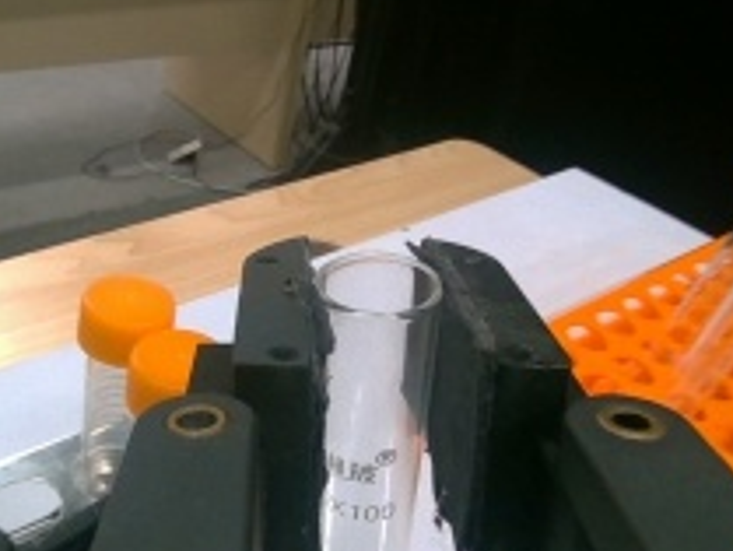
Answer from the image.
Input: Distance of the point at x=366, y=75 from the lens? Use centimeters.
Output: Depth: 145.1 centimeters.
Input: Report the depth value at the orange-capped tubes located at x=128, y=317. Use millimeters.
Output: The orange-capped tubes located at x=128, y=317 sits about 158 millimeters away.
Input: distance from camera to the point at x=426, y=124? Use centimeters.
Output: 152.6 centimeters from the camera.
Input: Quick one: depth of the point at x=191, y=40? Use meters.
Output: Somewhere near 1.642 meters.
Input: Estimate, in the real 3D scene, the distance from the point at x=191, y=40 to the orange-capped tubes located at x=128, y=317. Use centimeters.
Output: About 160.8 centimeters.
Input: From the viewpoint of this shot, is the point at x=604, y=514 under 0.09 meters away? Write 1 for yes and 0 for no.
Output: 1
